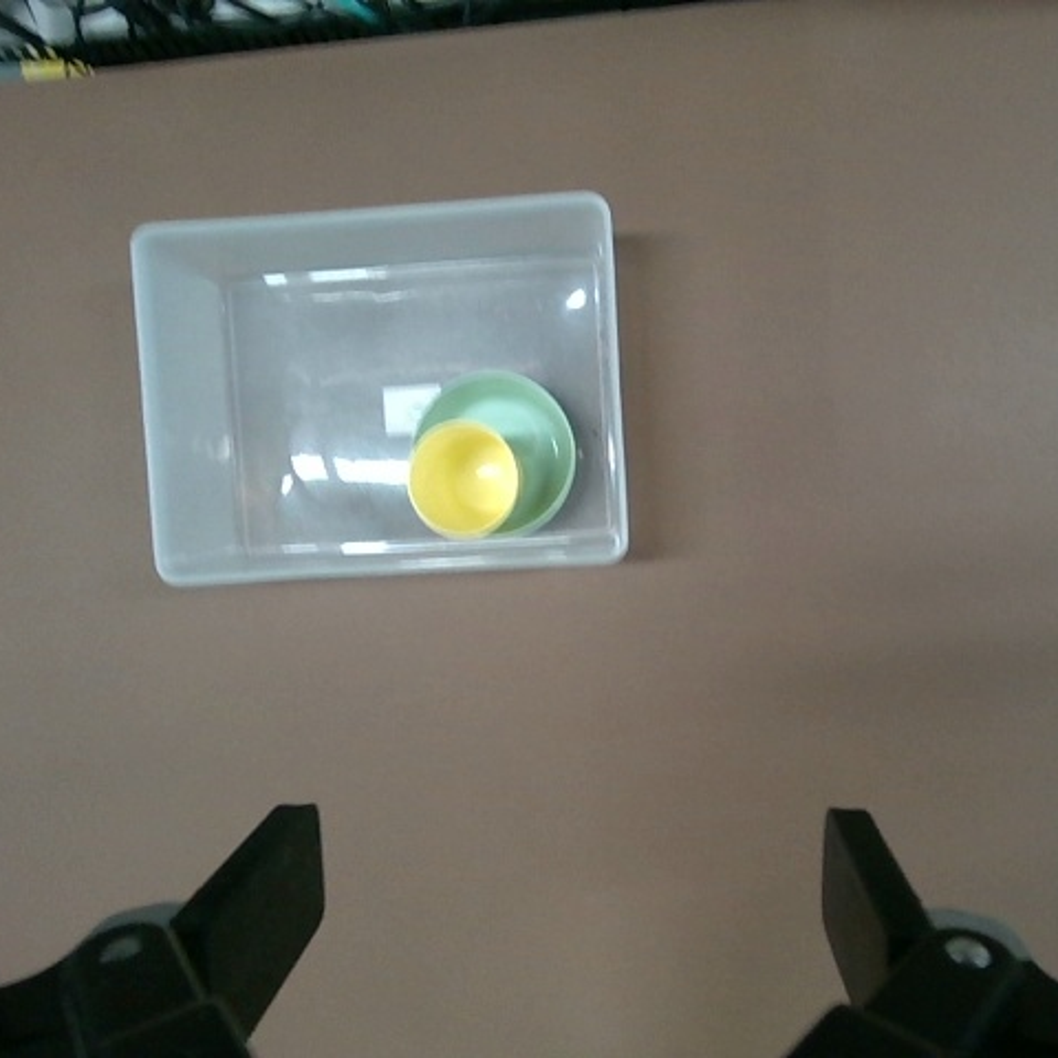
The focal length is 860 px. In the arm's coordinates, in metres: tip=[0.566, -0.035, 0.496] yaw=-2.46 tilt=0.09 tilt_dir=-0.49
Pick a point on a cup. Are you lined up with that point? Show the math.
Cup: at (466, 479)
Going straight down, the gripper lands at: (637, 616)
Gap right in the picture ≈ -0.114 m
Gap up in the picture ≈ 0.103 m
Picture right, in the arm's axes = (cos(yaw), sin(yaw)) = (cos(-2.46), sin(-2.46)) = (-0.777, -0.630)
Picture up, in the arm's axes = (-sin(yaw), cos(yaw)) = (0.630, -0.777)
Move = gap right × picture right + gap up × picture up = -0.114 × (-0.777, -0.630) + 0.103 × (0.630, -0.777) = (0.153, -0.008) m
Goal = tip + move = (0.566, -0.035) + (0.153, -0.008) = (0.719, -0.043) m
Distance to move = √(0.153² + (-0.008)²) = 0.153 m
Lined up (within 0.02 m)? 0.153 ≥ 0.02, so no
